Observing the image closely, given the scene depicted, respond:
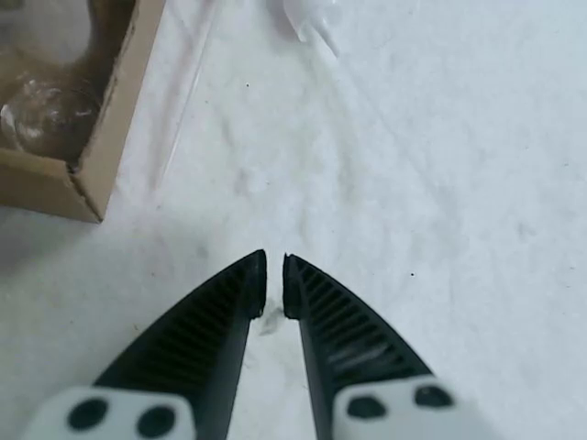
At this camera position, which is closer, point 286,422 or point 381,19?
point 286,422

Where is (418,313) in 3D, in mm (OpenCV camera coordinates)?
(60, 48, 212)

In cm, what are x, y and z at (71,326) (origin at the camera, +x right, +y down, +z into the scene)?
(-9.3, 4.3, 16.6)

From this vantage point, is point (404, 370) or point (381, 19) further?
point (381, 19)

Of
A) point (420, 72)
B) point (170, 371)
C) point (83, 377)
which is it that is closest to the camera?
point (170, 371)

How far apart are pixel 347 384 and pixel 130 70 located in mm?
139

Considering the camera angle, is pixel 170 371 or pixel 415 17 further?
pixel 415 17

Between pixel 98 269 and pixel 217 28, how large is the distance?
0.451 feet

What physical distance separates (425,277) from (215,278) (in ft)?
0.425

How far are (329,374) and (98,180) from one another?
10.7 cm

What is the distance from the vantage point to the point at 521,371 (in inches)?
8.66

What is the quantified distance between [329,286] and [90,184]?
0.084 meters

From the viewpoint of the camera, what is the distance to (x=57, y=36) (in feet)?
0.590

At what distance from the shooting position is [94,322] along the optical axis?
0.169 m

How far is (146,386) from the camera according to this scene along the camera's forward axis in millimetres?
85

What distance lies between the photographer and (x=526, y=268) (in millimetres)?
239

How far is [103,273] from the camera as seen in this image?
0.573 feet

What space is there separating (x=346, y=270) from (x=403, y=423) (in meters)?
0.133

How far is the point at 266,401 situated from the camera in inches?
7.13

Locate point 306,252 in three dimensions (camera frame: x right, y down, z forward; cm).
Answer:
(0.2, 1.6, 20.3)

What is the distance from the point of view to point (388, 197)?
0.225 m

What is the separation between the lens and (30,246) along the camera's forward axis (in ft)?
0.559

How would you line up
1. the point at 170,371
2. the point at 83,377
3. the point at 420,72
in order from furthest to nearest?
the point at 420,72 > the point at 83,377 > the point at 170,371
